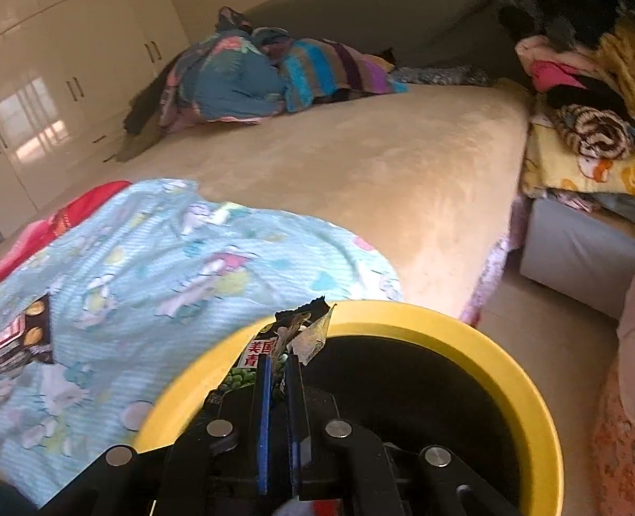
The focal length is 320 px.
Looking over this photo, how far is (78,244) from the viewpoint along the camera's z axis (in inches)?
21.59

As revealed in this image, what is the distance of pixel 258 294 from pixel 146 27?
126.64 inches

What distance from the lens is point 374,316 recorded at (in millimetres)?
230

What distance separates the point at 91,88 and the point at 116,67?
0.965 ft

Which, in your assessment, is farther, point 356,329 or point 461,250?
point 461,250

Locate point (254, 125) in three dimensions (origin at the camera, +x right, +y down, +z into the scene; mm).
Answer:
(-203, -454, 1019)

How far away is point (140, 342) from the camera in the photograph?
0.926ft

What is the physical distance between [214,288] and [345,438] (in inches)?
10.27

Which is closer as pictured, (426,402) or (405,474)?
(405,474)

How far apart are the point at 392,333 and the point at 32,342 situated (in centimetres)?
45.6

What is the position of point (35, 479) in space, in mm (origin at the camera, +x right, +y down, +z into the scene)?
(-255, 202, 154)

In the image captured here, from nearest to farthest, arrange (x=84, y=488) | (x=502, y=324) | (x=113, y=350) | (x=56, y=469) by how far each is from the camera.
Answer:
(x=84, y=488) < (x=56, y=469) < (x=113, y=350) < (x=502, y=324)

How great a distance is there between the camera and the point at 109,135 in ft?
7.44

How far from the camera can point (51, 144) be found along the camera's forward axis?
188.3cm

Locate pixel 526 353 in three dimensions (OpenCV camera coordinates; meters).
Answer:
(0.518, 0.214, 0.639)

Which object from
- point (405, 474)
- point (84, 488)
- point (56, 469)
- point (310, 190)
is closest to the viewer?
point (84, 488)

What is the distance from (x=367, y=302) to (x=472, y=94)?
892 mm

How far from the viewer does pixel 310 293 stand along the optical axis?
0.31 m

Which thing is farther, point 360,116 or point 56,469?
point 360,116

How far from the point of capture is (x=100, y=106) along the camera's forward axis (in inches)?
83.08

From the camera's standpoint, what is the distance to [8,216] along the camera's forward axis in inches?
68.11

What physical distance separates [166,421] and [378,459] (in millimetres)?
187

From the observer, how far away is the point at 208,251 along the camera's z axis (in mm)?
360
